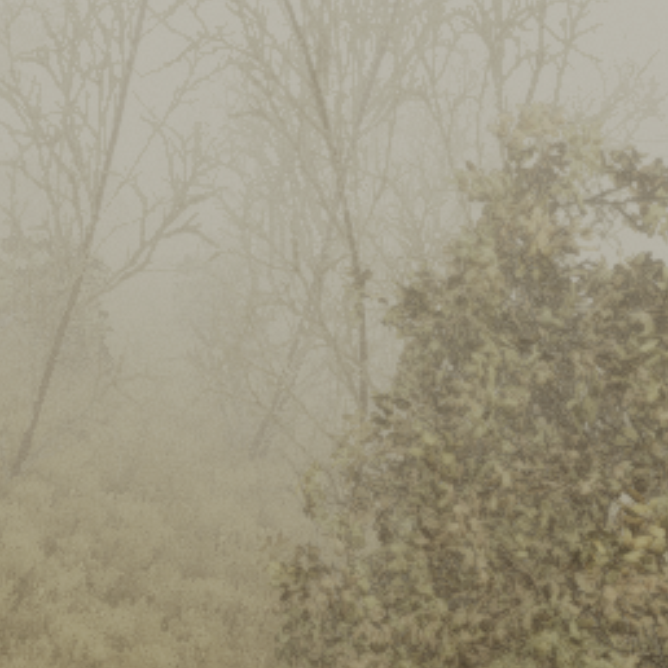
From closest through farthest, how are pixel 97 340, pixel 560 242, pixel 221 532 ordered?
pixel 560 242, pixel 221 532, pixel 97 340

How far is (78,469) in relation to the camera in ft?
40.6

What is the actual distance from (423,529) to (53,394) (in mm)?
9569

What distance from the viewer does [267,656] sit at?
32.2ft

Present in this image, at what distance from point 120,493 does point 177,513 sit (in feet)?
6.21

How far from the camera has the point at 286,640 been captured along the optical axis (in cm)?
882

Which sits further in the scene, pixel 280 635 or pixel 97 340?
pixel 97 340

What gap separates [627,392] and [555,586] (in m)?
1.49

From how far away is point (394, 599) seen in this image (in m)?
8.01

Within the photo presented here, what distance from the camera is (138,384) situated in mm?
16995

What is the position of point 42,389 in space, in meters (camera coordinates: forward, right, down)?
(11.28, -3.92, 0.67)

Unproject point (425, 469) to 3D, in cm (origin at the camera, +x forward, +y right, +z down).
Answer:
(786, 80, 112)

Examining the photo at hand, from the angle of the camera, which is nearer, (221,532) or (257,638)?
(257,638)

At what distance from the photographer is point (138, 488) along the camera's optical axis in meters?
12.8

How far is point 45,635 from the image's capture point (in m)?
8.49

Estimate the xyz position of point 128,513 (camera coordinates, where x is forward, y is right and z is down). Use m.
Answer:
(10.94, -2.60, 2.13)

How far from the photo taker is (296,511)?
14715mm

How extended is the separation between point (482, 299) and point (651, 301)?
1.55m

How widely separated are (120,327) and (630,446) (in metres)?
17.6

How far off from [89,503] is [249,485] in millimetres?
4318

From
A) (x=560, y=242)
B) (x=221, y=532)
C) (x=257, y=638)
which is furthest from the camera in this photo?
(x=221, y=532)

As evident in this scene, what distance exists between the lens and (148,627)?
9.01 metres
